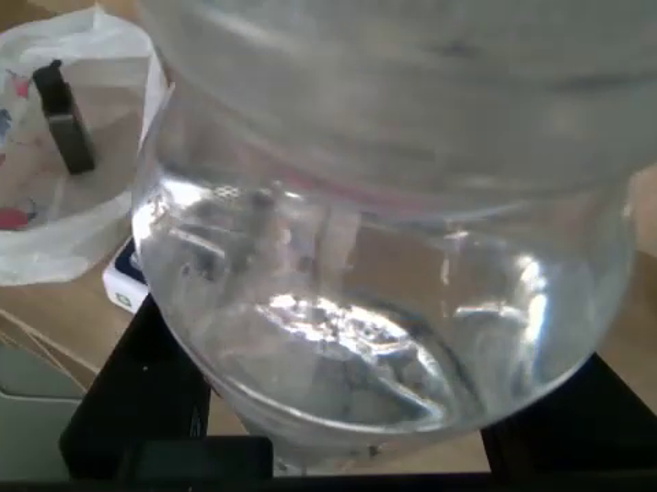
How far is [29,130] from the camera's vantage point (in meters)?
0.549

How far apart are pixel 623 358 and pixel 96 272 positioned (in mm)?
621

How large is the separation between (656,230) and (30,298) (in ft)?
2.506

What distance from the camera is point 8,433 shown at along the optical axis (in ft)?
3.216

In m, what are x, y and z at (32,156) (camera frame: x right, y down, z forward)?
(-0.399, -0.121, 0.559)

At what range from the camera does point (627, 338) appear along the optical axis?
1.837 ft

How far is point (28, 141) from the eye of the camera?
1.820ft

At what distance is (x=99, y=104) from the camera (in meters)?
0.563

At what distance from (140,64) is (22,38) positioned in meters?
0.128

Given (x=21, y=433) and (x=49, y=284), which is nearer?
(x=49, y=284)

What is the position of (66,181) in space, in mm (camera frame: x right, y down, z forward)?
(-348, -87, 557)

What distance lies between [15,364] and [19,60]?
2.972 feet

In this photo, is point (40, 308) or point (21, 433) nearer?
point (40, 308)

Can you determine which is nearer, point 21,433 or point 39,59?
point 39,59

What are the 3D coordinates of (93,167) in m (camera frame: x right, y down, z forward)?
(-0.317, -0.107, 0.571)

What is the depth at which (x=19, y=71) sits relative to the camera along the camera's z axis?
1.568 feet

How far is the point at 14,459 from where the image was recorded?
95.7 centimetres

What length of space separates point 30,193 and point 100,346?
0.242 m

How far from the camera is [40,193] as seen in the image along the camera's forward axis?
54.1 cm

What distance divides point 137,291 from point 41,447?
2.791 feet

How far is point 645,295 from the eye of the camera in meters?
0.601
